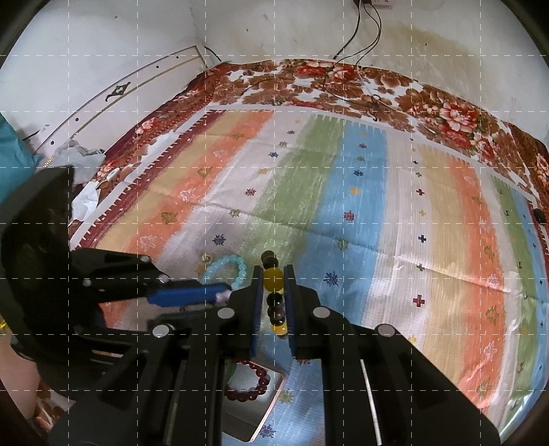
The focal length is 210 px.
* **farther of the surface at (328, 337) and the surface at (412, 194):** The surface at (412, 194)
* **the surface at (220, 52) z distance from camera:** 0.928 metres
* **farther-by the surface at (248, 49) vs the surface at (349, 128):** 0.348 metres
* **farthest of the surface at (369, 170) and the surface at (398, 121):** The surface at (398, 121)
